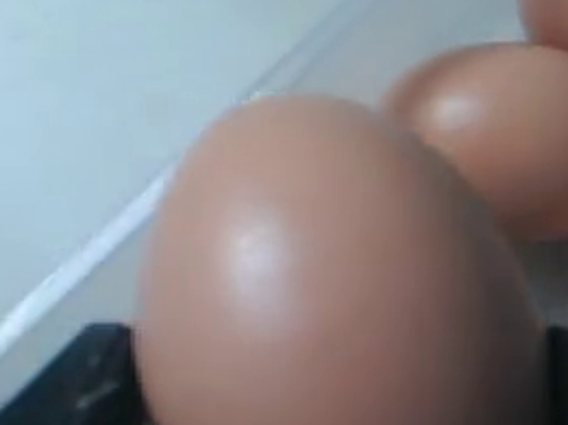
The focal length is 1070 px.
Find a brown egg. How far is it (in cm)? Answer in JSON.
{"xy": [342, 347], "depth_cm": 9.6}
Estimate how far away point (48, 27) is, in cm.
29.5
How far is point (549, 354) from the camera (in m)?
0.114
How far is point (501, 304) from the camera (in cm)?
10.5
